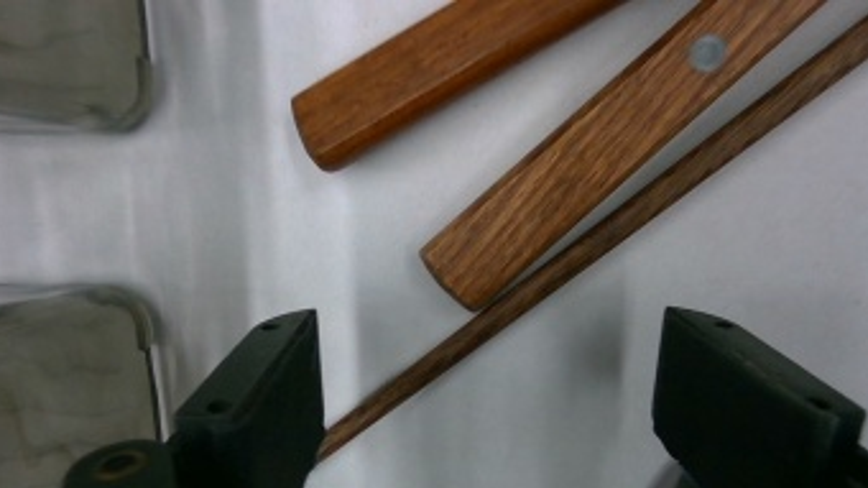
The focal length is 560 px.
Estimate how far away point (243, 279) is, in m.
0.12
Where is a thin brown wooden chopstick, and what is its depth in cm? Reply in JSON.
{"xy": [846, 57], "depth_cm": 10.2}
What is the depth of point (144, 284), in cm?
12.6
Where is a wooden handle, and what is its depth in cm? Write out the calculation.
Position in the image: (539, 200)
Opposite edges: (593, 100), (646, 160)
Size in the image = sqrt((646 - 593)^2 + (160 - 100)^2) = 80 px
True size ≈ 1.4 cm
Depth = focal length * true size / size in the image = 560 * 1.4 / 80 = 9.8 cm
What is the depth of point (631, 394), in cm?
11.9
